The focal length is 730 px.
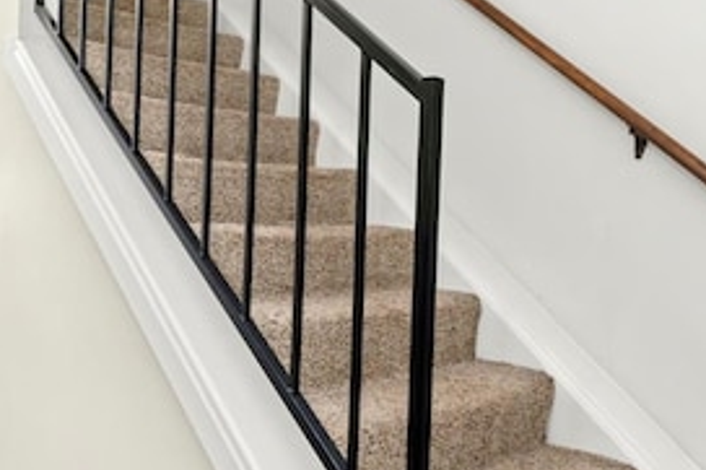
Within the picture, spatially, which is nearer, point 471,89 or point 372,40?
point 372,40

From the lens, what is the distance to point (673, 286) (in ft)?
6.26

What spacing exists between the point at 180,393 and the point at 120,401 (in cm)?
28

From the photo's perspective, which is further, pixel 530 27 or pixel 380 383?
pixel 530 27

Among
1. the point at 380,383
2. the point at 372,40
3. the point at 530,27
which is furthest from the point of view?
the point at 530,27

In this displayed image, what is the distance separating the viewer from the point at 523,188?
2.21 meters

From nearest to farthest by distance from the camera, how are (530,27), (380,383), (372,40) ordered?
(372,40) < (380,383) < (530,27)

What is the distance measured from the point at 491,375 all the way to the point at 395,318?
0.32 metres

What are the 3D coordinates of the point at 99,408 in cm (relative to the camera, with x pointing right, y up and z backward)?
(-60, -41, -171)

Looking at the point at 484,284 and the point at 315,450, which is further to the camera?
the point at 484,284

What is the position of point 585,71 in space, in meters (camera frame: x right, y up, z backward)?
(0.66, 0.47, -2.08)

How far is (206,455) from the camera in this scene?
1392 mm

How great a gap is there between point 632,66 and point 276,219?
111cm

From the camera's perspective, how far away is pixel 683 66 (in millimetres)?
1892

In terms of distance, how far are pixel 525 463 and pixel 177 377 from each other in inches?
36.9

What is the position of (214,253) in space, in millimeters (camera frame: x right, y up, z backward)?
(-347, -46, -1820)

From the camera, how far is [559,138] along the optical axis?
212cm

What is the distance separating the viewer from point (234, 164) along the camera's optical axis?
2.21 metres

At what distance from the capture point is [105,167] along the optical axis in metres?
1.77

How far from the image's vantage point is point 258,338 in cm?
143

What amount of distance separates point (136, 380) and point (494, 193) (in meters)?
1.23

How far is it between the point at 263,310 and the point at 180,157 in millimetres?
710

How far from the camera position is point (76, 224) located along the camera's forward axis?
71.3 inches
